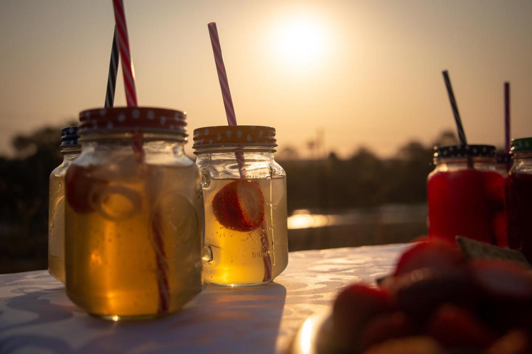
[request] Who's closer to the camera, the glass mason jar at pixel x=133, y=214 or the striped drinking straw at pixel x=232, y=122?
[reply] The glass mason jar is in front.
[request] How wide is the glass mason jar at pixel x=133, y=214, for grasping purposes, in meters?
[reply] Close to 0.090 m.
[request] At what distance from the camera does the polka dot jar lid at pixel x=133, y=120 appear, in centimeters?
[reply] About 51.6 cm.
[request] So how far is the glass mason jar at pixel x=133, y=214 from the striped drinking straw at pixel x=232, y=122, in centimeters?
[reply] Just about 18.8 cm.
